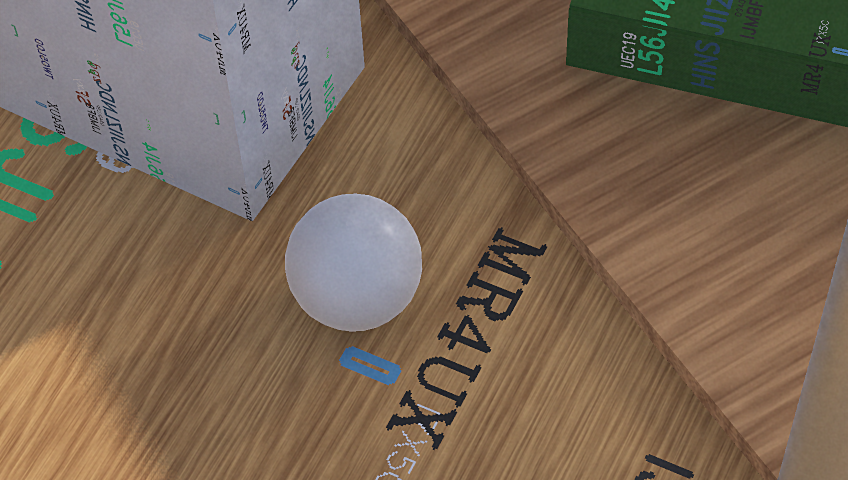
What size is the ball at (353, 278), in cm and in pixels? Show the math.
Actual size: about 3.9 cm
Opposite edges: (353, 194), (353, 330)
Apparent size = 330 - 194 = 136 px
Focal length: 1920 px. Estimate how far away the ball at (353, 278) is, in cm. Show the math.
Distance from the camera = focal length * actual size / apparent size = 1920 * 3.9 / 136 = 55.1 cm
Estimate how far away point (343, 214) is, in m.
0.542
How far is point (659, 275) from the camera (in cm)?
56.5
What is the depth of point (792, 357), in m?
0.548
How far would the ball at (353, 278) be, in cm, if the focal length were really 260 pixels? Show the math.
Distance from the camera = focal length * actual size / apparent size = 260 * 3.9 / 136 = 7.5 cm
